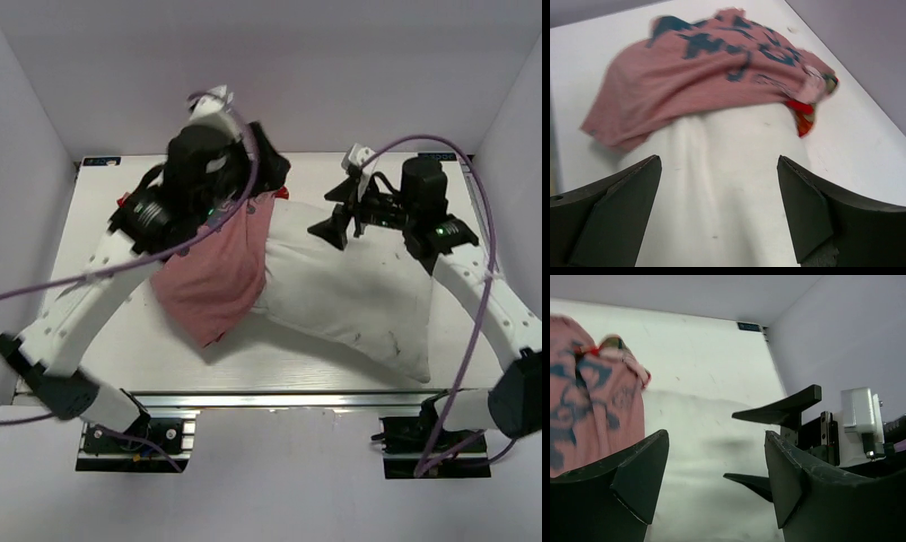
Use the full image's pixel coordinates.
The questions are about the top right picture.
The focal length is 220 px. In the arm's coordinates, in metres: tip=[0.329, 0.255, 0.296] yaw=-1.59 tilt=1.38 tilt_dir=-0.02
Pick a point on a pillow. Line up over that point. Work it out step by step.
Pillow: pixel (716, 189)
Spot straight below the gripper: (717, 196)
Gap right in the picture ≈ -0.001 m
Gap up in the picture ≈ 0.008 m
Picture right, in the arm's axes = (cos(yaw), sin(yaw)) = (cos(-1.59), sin(-1.59)) = (-0.019, -1.000)
Picture up, in the arm's axes = (-sin(yaw), cos(yaw)) = (1.000, -0.019)
Move = gap right × picture right + gap up × picture up = -0.001 × (-0.019, -1.000) + 0.008 × (1.000, -0.019) = (0.008, 0.001) m
New position = tip + move = (0.329, 0.255) + (0.008, 0.001) = (0.337, 0.256) m
Length of the move = √(0.008² + 0.001²) = 0.008 m
Lined up already (within 0.02 m)? 0.008 < 0.02, so yes
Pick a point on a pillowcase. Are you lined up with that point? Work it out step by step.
Pillowcase: pixel (688, 72)
Spot straight below the gripper: (717, 196)
Gap right in the picture ≈ -0.046 m
Gap up in the picture ≈ 0.165 m
Picture right, in the arm's axes = (cos(yaw), sin(yaw)) = (cos(-1.59), sin(-1.59)) = (-0.019, -1.000)
Picture up, in the arm's axes = (-sin(yaw), cos(yaw)) = (1.000, -0.019)
Move = gap right × picture right + gap up × picture up = -0.046 × (-0.019, -1.000) + 0.165 × (1.000, -0.019) = (0.166, 0.043) m
New position = tip + move = (0.329, 0.255) + (0.166, 0.043) = (0.495, 0.298) m
Length of the move = √(0.166² + 0.043²) = 0.171 m
Lined up (within 0.02 m)? 0.171 ≥ 0.02, so no
